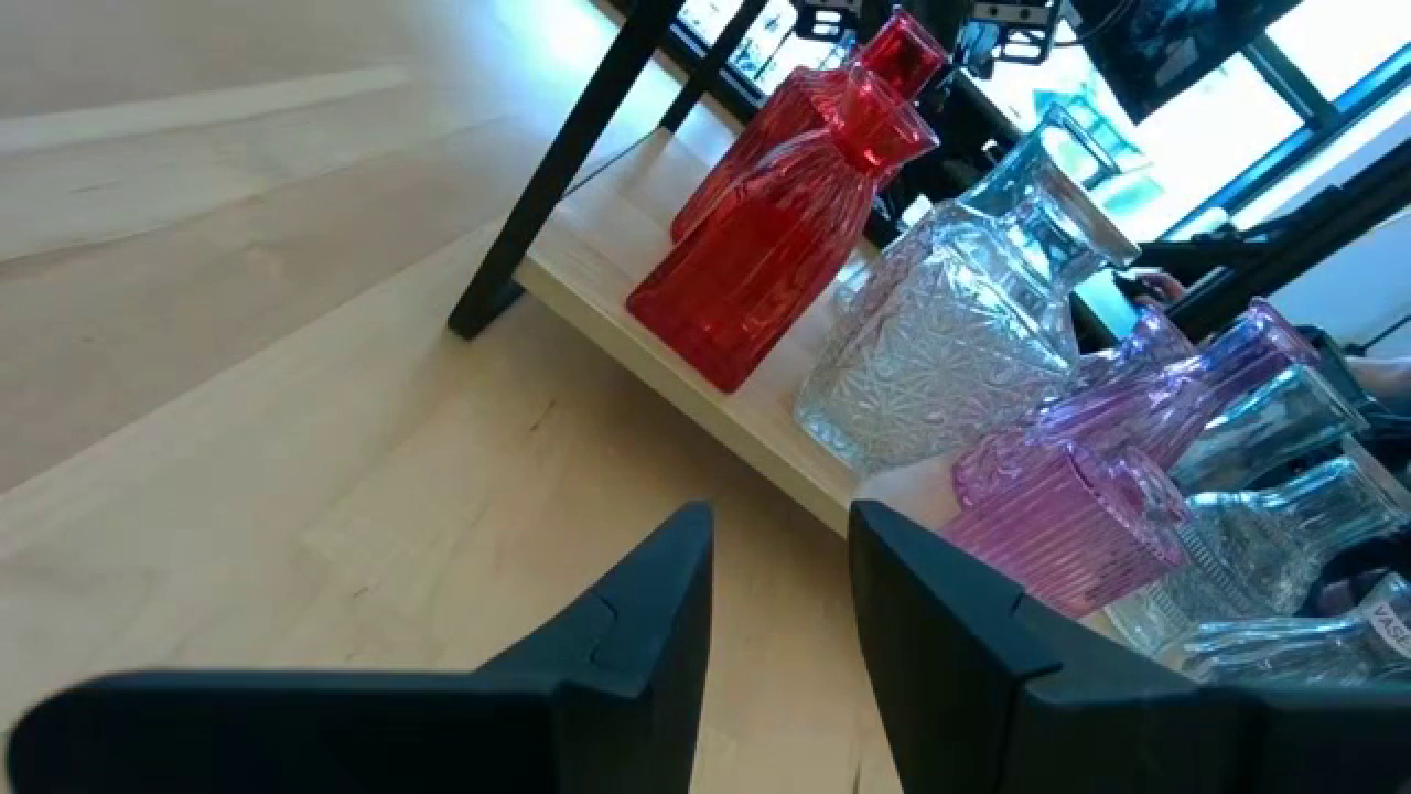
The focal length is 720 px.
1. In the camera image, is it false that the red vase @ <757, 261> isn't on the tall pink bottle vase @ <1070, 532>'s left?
yes
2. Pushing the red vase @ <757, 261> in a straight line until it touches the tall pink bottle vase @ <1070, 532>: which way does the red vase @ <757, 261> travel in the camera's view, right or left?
right
